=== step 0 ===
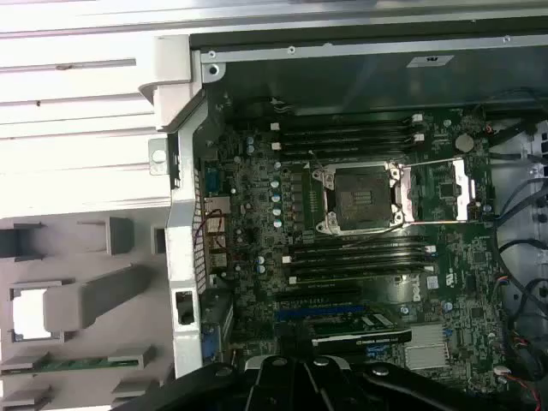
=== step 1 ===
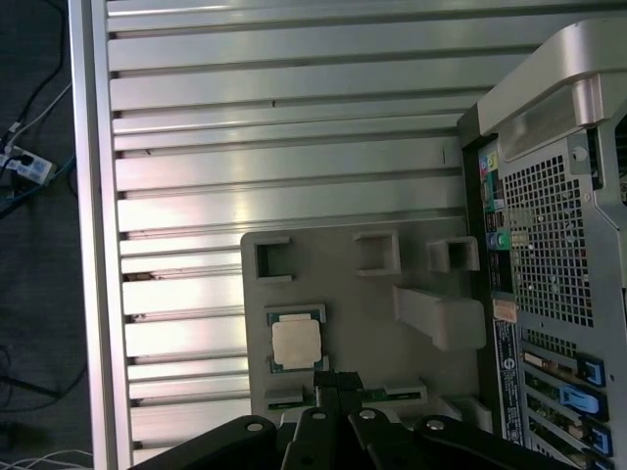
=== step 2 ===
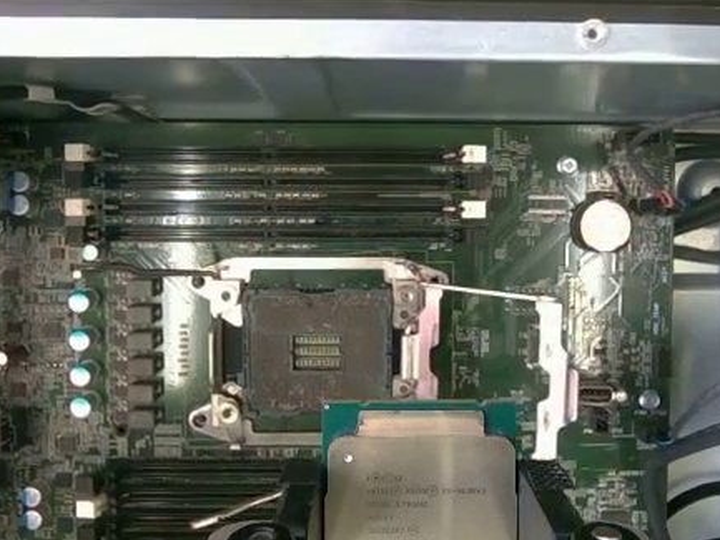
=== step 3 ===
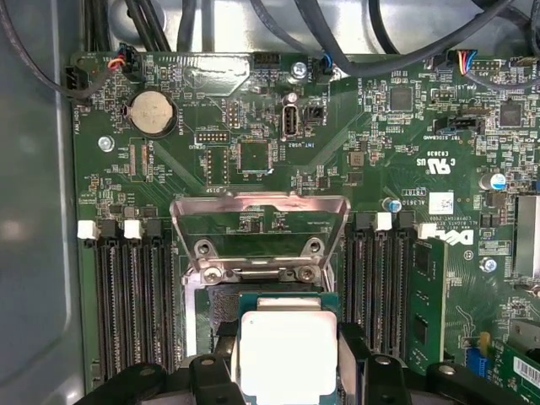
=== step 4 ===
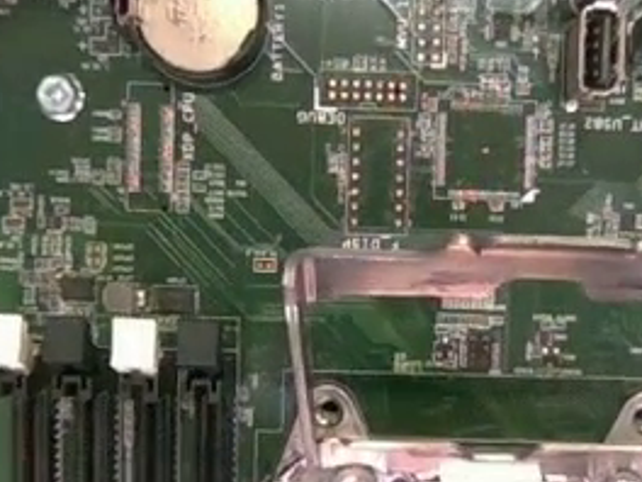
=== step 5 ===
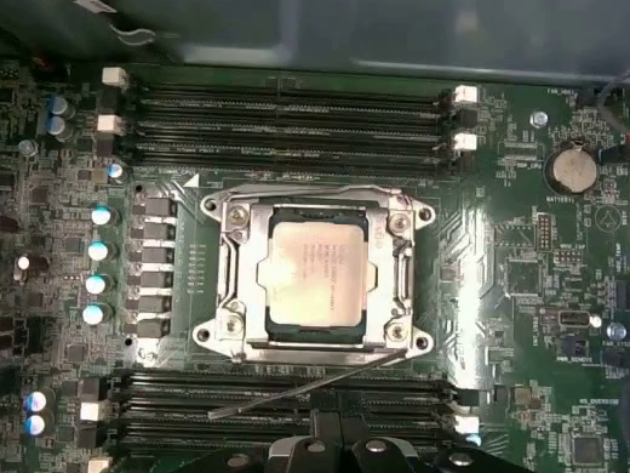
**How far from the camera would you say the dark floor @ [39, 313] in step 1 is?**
1168 mm.

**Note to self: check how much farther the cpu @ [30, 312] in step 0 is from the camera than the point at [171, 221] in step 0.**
136 mm.

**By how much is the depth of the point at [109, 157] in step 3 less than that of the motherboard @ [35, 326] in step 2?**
104 mm.

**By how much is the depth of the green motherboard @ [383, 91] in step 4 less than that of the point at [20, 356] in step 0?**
183 mm.

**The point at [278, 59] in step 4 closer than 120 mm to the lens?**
No.

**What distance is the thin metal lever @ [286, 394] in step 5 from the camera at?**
204 mm.

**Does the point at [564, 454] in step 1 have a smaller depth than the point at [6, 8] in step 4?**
No.

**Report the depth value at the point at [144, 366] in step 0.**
338 mm.

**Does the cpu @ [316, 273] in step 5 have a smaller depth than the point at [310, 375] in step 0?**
No.

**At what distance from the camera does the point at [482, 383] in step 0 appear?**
356 mm.

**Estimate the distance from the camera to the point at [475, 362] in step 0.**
357 mm.

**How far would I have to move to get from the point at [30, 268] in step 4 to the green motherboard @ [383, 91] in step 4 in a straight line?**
68 mm.

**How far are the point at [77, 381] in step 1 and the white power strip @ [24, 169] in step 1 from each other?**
656 mm.

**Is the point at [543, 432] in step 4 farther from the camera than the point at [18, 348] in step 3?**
Yes.

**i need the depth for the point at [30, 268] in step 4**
173 mm.

